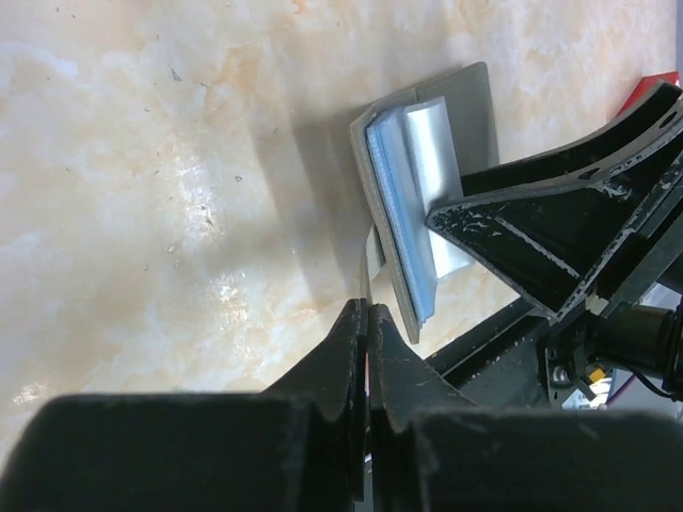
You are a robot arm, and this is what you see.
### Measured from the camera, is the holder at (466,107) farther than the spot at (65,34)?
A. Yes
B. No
A

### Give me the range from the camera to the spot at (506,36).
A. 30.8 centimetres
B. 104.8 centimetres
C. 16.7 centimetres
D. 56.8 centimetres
A

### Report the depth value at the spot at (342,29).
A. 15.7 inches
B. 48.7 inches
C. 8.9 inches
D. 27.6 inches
C

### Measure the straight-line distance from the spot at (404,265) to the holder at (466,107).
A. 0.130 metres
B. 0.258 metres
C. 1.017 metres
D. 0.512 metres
A

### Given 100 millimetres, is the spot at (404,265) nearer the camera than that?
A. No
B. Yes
A

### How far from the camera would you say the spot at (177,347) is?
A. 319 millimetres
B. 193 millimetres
B

